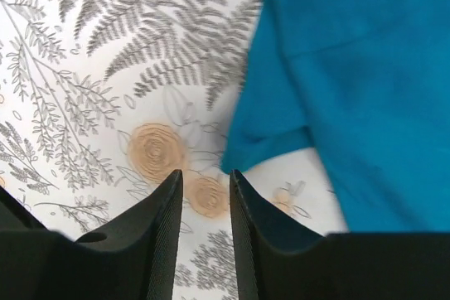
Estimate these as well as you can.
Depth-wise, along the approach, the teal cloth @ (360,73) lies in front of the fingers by 32 mm.
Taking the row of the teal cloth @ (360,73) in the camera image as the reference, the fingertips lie below it.
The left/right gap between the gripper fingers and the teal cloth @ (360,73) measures 68 mm to the right.
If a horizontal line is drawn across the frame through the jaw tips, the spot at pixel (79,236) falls below it.
